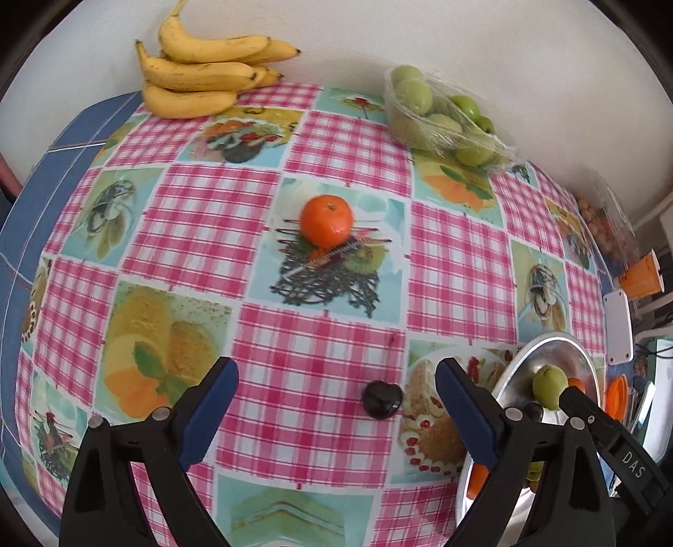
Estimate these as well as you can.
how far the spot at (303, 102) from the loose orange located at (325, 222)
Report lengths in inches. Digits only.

9

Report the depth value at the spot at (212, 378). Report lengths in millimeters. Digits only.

87

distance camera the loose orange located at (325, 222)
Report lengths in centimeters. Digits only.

18

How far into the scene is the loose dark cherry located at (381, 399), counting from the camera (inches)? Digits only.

6

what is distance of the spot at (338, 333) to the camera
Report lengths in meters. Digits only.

0.18

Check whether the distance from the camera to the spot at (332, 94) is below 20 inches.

yes

